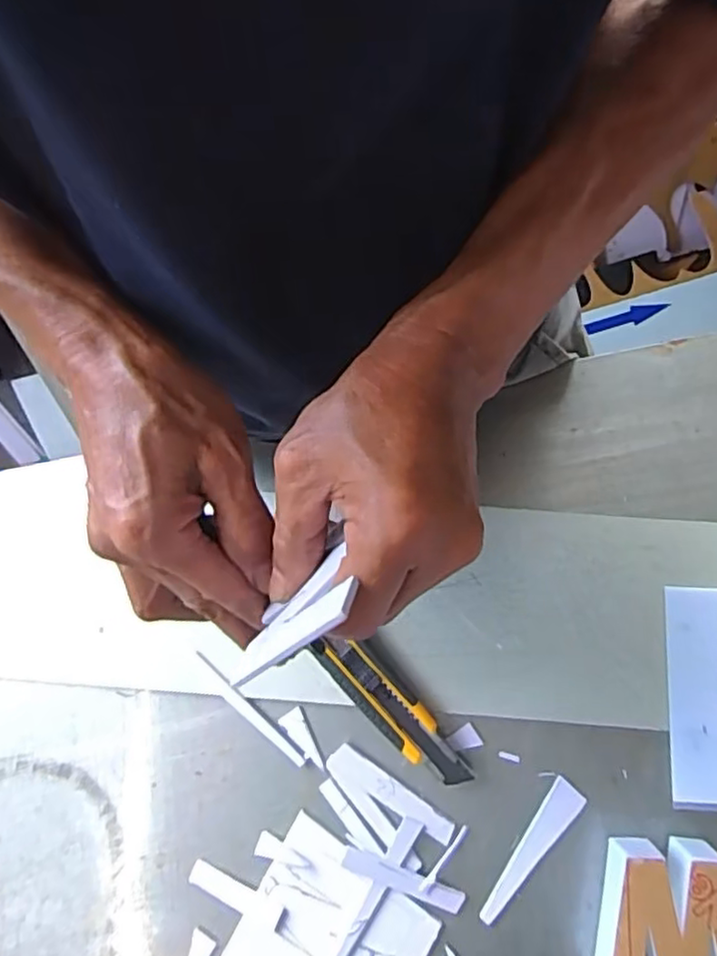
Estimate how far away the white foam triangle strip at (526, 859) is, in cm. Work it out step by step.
Edges: (573, 786), (491, 925)
Real size ≈ 10.1 cm
Size in pixels = √((573 − 491)² + (925 − 786)²) = 161 px
Focal length ≈ 650 px
Distance from the camera = focal length × real size ÷ size in pixels = 650 × 10.1 ÷ 161 = 40.8 cm
